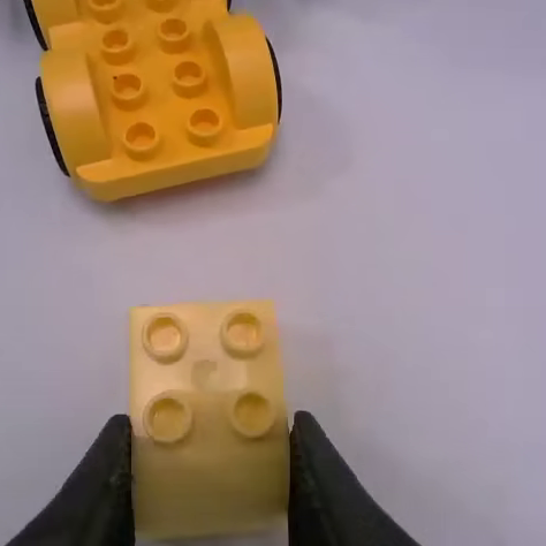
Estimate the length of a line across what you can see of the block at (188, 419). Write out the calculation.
True size: about 3.1 cm
Edges: (132, 422), (286, 416)
Size in pixels = sqrt((286 - 132)^2 + (422 - 416)^2) = 154 px
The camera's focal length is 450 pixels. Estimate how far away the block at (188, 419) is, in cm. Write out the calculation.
Distance from the camera = focal length * true size / size in pixels = 450 * 3.1 / 154 = 9.1 cm
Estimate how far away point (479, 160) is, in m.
0.135
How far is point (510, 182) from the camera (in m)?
0.132
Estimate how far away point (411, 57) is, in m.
0.149
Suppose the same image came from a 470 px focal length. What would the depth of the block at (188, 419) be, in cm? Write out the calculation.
Distance from the camera = focal length * true size / size in pixels = 470 * 3.1 / 154 = 9.5 cm
